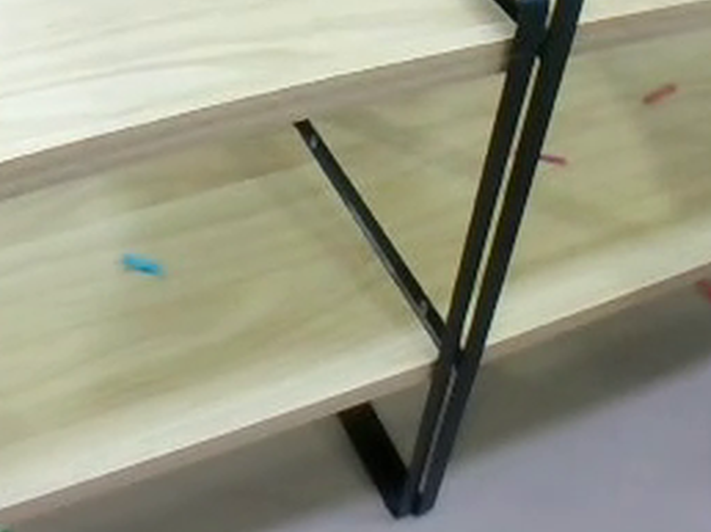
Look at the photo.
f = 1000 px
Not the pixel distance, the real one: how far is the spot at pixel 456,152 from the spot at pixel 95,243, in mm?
201mm.
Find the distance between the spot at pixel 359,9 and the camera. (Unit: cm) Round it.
32cm.
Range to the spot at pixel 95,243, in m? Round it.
0.48m.
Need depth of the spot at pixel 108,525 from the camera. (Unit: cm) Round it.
55cm.
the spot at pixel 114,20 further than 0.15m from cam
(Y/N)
Y.
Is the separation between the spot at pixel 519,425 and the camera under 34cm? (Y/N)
N.
